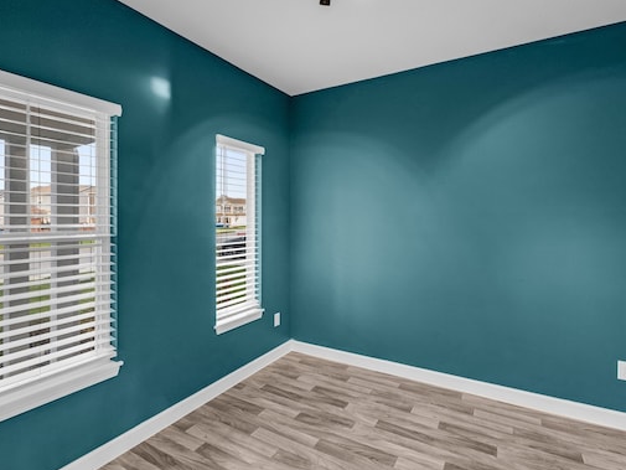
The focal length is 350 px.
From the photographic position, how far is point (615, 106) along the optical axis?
239cm

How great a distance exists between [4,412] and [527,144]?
11.7ft

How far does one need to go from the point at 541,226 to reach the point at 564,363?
1.01 m

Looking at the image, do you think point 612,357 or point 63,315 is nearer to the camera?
point 63,315

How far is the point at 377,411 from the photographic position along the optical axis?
2725mm

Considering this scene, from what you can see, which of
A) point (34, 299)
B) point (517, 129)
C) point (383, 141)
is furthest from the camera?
point (383, 141)

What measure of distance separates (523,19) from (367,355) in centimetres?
299

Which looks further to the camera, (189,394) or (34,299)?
(189,394)

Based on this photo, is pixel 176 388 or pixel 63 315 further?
pixel 176 388

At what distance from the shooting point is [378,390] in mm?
3044

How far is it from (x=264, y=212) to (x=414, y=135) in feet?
5.20

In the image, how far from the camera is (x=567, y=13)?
2231 millimetres

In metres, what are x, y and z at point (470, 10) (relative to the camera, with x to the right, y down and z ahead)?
(1.02, -1.45, 2.20)

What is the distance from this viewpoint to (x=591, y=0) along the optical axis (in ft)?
6.92

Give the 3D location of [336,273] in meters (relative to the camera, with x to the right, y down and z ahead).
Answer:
(0.24, 0.38, 3.59)

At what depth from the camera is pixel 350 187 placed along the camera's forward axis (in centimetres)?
347

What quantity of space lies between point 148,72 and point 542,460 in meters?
3.47

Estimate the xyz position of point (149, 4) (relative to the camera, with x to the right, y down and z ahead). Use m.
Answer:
(-1.03, -1.45, 2.10)

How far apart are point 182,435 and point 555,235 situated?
2.99 m

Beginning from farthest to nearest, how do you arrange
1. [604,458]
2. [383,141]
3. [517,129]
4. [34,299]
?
[383,141]
[517,129]
[604,458]
[34,299]

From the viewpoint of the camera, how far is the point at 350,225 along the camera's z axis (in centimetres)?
349

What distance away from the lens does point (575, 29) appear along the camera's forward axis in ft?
7.96

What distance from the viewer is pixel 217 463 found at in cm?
215
